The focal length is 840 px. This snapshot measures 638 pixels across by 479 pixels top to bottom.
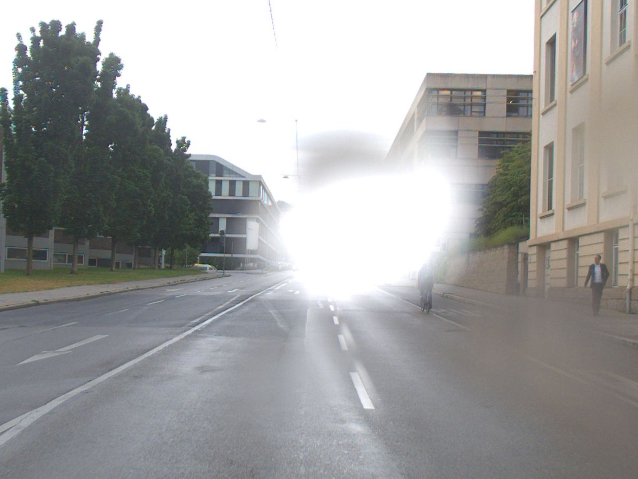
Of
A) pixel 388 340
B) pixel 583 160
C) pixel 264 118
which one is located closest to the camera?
pixel 388 340

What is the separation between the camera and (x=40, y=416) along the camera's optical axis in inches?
311

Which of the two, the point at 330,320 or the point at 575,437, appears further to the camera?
the point at 330,320

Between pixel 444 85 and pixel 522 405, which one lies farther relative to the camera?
pixel 444 85

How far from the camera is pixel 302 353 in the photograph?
1389 cm

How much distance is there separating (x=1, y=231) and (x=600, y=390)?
47204mm

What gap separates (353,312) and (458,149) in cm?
5306

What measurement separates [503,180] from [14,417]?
48478 mm

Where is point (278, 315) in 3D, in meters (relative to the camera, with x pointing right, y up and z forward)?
(-1.15, -2.02, 23.40)

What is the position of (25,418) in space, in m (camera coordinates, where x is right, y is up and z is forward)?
(-2.82, -1.64, 7.89)

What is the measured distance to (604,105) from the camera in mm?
32296

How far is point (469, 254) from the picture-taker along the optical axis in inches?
2204

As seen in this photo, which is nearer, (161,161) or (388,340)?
(388,340)

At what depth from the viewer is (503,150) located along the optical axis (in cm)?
6372

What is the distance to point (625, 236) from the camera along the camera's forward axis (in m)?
29.2

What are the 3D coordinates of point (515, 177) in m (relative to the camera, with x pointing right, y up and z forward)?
(12.08, 3.64, 52.66)

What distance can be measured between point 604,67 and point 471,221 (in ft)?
144

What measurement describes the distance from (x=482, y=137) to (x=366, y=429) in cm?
7066

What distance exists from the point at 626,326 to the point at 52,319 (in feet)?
47.5

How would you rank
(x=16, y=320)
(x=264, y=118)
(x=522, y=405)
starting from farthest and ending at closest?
(x=264, y=118) > (x=16, y=320) > (x=522, y=405)

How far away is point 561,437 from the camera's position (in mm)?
7791

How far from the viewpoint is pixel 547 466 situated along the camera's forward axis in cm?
659

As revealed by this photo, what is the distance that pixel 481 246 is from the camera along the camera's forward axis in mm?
54226
